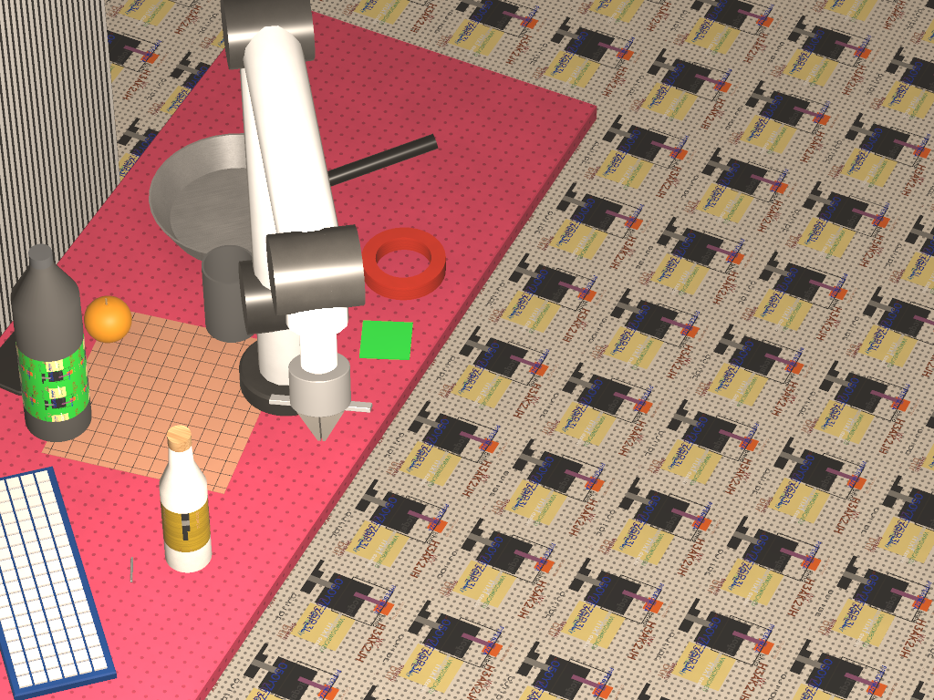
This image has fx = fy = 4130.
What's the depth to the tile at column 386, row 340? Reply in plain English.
I'd estimate 5.5 meters.
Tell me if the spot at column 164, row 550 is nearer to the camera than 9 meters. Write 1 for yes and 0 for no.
1
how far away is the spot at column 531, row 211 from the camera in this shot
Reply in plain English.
The camera is 5.7 meters from the spot at column 531, row 211.
